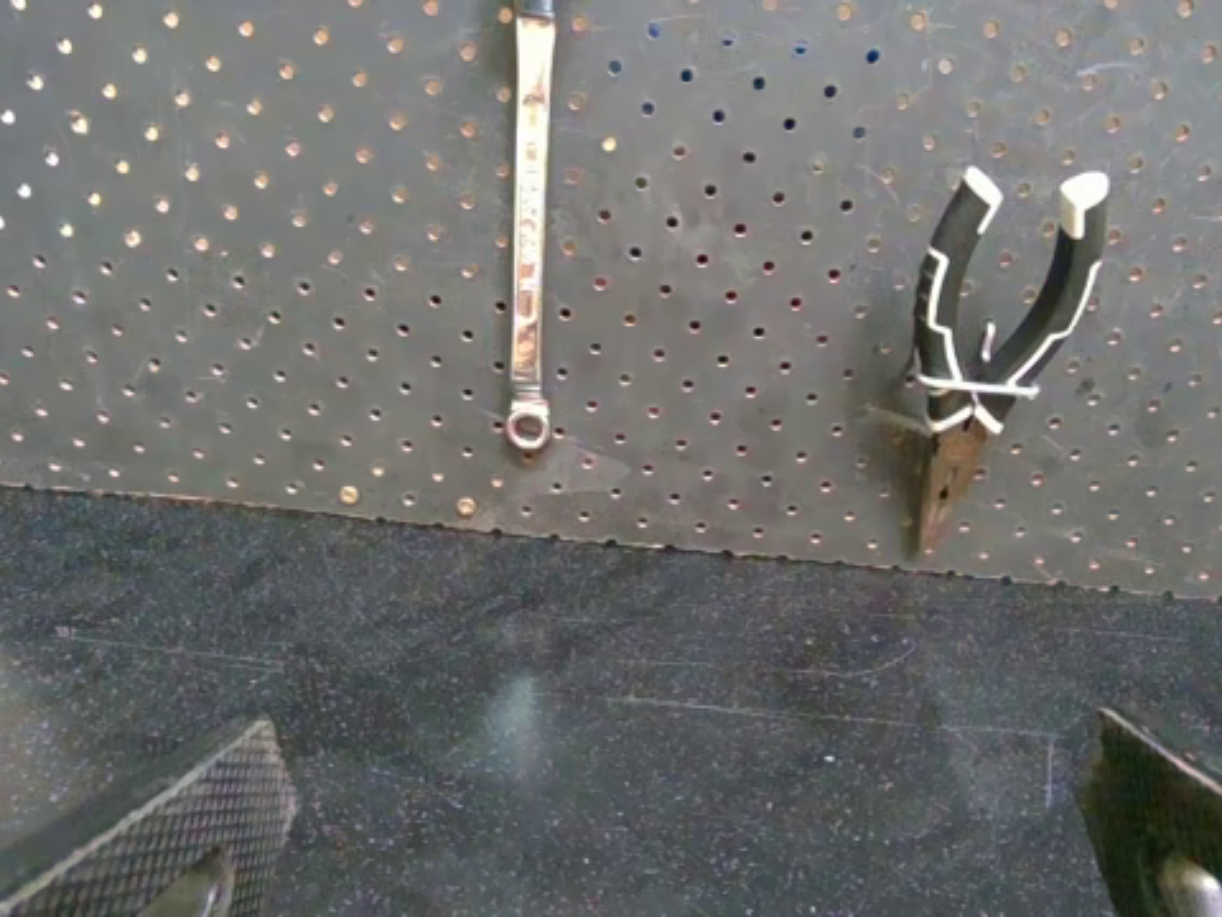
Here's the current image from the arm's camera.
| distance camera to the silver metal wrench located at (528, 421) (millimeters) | 352 |
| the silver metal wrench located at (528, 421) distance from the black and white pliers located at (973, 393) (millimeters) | 180 |
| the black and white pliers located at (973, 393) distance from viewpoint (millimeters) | 311 |
